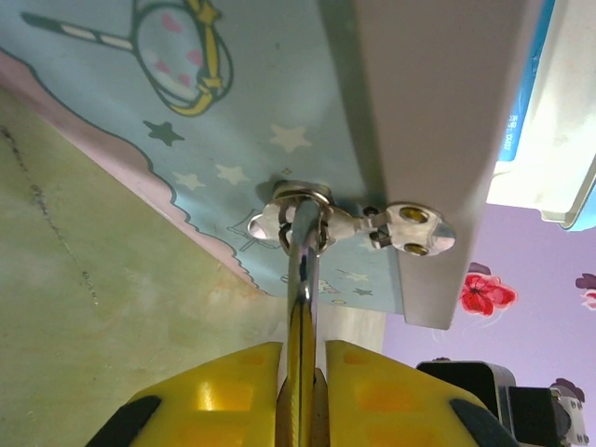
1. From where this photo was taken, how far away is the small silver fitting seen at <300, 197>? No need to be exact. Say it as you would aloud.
Three inches.
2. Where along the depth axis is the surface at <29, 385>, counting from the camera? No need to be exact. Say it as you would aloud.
Three inches.
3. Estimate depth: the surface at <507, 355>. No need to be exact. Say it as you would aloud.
Twenty-two inches.
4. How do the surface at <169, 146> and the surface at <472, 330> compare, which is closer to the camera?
The surface at <169, 146>.
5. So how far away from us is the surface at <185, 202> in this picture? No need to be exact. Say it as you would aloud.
Three inches.
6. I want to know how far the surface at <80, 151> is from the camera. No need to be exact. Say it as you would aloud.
Three inches.
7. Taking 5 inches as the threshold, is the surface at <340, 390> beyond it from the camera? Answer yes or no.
No.
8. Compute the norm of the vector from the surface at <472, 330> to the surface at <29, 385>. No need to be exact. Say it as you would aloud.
Twenty-five inches.
